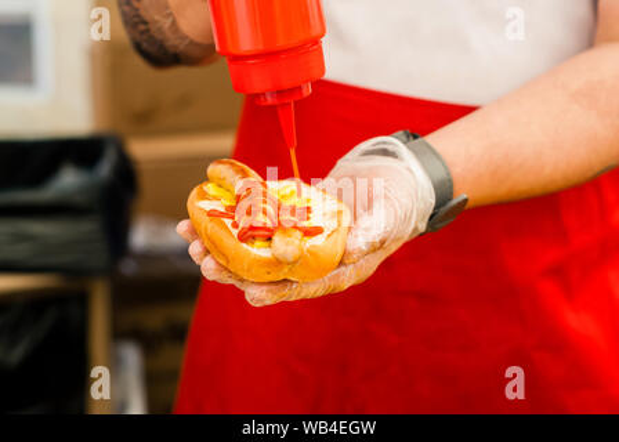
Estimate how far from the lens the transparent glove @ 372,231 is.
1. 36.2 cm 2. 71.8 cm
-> 2. 71.8 cm
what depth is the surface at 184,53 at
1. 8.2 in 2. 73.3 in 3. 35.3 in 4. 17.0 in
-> 3. 35.3 in
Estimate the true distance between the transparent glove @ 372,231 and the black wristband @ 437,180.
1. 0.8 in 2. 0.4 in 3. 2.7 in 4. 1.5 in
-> 3. 2.7 in
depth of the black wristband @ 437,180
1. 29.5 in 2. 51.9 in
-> 1. 29.5 in
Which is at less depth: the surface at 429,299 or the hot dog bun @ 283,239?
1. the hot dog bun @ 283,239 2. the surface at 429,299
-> 1. the hot dog bun @ 283,239
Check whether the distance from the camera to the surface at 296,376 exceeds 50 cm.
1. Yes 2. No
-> 1. Yes
